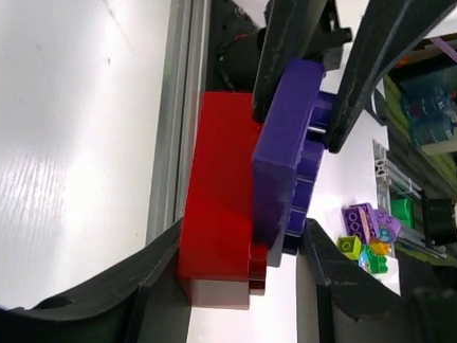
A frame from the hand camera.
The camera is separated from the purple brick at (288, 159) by 9.3 cm.
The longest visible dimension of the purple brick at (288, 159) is 5.1 cm.
